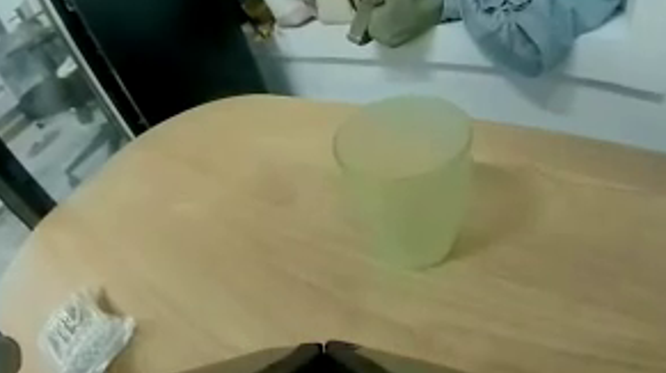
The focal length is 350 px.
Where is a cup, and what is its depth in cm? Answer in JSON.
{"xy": [422, 184], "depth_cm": 17.1}
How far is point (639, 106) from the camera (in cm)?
55.1
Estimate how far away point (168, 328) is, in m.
0.248
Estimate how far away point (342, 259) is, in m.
0.257
